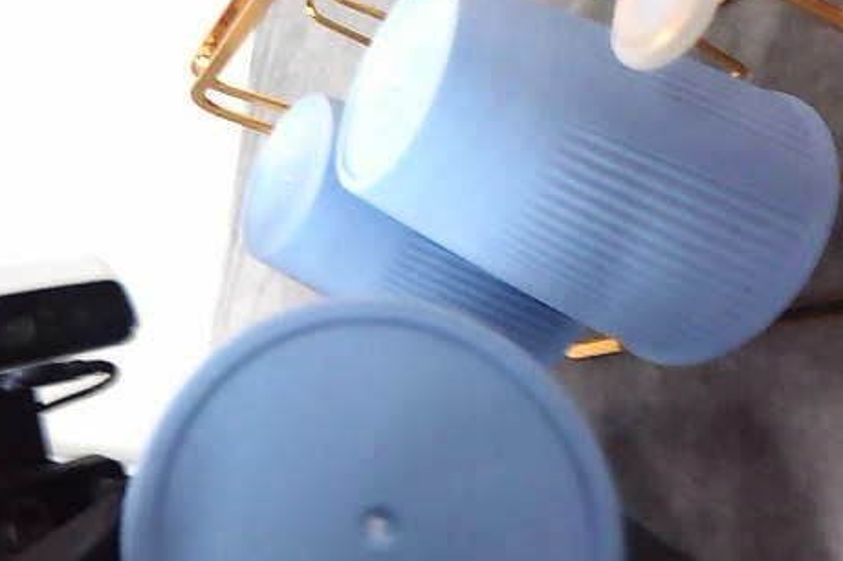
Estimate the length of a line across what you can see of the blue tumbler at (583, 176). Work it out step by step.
Physical size ≈ 12.1 cm
Edges: (351, 89), (815, 263)
Apparent size = √((815 - 351)² + (263 - 89)²) = 496 px
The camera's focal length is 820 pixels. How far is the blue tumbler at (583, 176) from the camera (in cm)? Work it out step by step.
Depth = focal length × physical size / apparent size = 820 × 12.1 / 496 = 20.0 cm
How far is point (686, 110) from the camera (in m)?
0.188
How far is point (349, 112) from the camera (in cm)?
20.9
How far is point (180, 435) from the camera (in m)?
0.096
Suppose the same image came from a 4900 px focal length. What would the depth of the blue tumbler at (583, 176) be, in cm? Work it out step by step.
Depth = focal length × physical size / apparent size = 4900 × 12.1 / 496 = 119.5 cm
